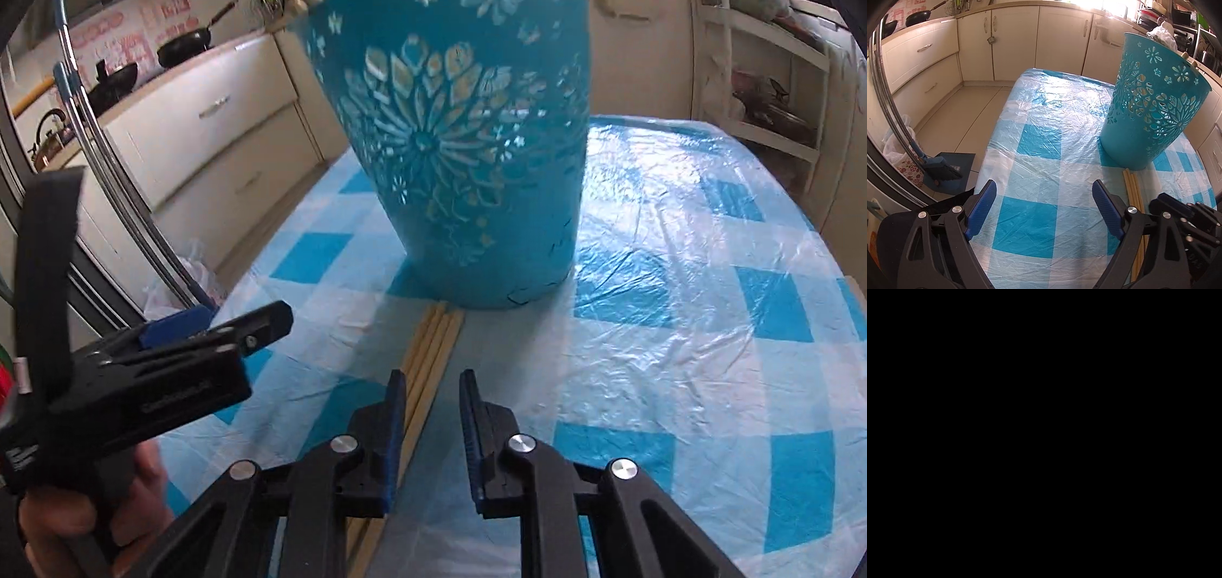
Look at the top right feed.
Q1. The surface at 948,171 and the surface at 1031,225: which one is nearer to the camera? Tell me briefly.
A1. The nearer one is the surface at 1031,225.

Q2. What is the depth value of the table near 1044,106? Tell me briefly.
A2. It's about 9.3 inches away.

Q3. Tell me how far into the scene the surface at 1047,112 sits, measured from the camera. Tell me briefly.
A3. It's 9.0 inches away.

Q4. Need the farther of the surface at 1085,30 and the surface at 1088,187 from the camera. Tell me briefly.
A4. My answer is the surface at 1085,30.

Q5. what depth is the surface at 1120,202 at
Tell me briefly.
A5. 3.0 inches, roughly.

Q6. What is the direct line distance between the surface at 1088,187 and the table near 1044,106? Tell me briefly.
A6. It's about 6.1 inches.

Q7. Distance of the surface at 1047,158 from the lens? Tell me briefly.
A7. The surface at 1047,158 sits about 6.6 inches away.

